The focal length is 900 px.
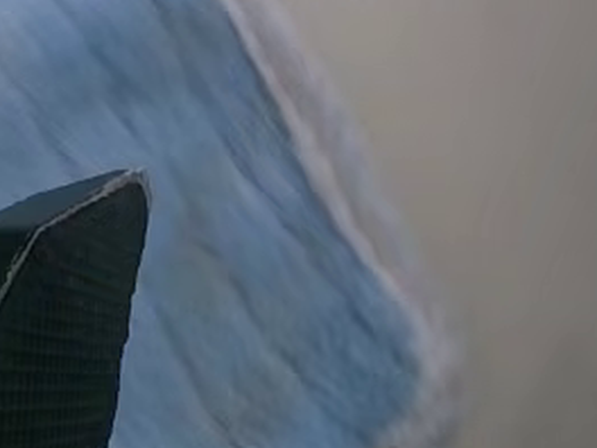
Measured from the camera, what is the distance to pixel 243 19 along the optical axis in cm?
16.4

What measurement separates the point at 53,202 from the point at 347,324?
54mm

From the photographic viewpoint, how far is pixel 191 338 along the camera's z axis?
129mm

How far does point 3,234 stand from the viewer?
0.255ft

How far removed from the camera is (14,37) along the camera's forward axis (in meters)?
0.161

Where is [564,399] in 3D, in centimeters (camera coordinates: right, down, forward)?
(3.6, 2.4, 12.0)

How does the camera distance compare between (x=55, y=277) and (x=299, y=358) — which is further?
(x=299, y=358)

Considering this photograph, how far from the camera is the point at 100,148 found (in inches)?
5.82

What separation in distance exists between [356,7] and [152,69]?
39 millimetres

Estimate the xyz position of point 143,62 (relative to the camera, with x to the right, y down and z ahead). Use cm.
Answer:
(-2.7, -2.9, 15.9)

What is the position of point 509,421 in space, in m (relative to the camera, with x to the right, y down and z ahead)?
(0.028, 0.026, 0.120)

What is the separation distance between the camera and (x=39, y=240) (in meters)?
0.077

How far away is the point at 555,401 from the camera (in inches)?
4.74

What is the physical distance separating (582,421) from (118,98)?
91 millimetres

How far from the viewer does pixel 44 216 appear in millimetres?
81

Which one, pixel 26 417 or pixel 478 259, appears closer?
pixel 26 417

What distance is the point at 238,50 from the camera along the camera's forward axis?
159mm

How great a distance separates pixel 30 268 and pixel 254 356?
0.186ft

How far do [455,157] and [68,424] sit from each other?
0.081 m
